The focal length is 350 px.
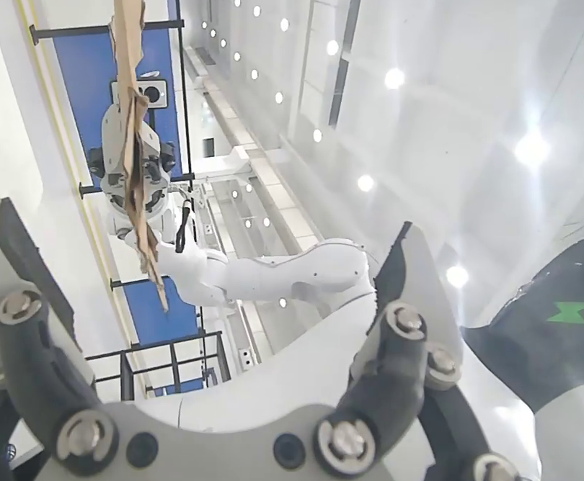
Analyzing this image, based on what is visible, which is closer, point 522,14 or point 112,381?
point 112,381

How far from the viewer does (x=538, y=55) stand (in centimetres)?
362.3

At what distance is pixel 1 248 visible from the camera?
0.249 ft

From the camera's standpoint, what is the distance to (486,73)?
13.247 feet

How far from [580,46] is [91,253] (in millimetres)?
5162

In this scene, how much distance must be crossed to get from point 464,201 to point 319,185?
2.423m

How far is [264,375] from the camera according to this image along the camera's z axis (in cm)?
51.9

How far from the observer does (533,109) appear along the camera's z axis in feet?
12.577

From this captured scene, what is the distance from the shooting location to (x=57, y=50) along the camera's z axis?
2342mm

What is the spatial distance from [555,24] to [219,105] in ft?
18.589

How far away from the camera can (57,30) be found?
86.28 inches

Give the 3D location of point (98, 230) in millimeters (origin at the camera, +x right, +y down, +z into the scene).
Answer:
(-2253, -94, 3718)

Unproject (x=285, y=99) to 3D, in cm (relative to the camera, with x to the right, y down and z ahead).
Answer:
(-10.9, -278.2, 672.3)

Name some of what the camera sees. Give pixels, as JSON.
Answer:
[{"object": "carton", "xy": [133, 138]}]

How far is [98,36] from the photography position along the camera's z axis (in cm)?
238.1

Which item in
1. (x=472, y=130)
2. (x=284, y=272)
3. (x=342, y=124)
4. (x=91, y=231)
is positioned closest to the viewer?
(x=284, y=272)

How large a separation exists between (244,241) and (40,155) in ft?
15.811
